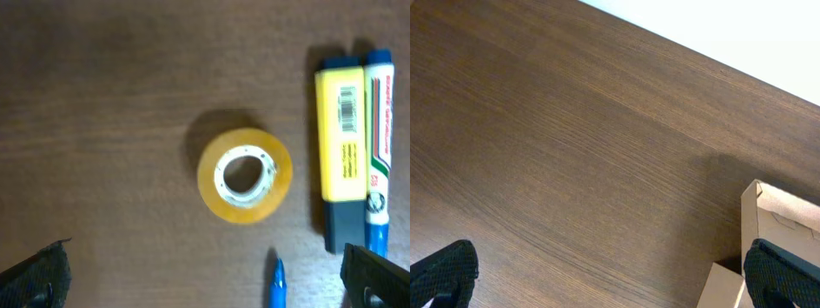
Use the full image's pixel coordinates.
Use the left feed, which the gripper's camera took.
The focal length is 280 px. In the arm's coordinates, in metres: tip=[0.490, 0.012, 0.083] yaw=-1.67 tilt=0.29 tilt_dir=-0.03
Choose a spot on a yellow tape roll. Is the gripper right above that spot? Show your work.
Yellow tape roll: at (243, 177)
Spot straight below the gripper: (211, 197)
Offset right in the image ≈ 0.020 m
Offset up in the image ≈ 0.009 m
Image right, in the arm's axes = (cos(yaw), sin(yaw)) = (cos(-1.67), sin(-1.67)) = (-0.099, -0.995)
Image up, in the arm's axes = (-sin(yaw), cos(yaw)) = (0.995, -0.099)
Move = offset right · image right + offset up · image up = 0.020 · (-0.099, -0.995) + 0.009 · (0.995, -0.099) = (0.007, -0.021) m
Goal = tip + move = (0.490, 0.012) + (0.007, -0.021) = (0.497, -0.009) m
Length of the move = √(0.007² + (-0.021)²) = 0.022 m
Lined up (within 0.02 m)? 0.022 ≥ 0.02, so no
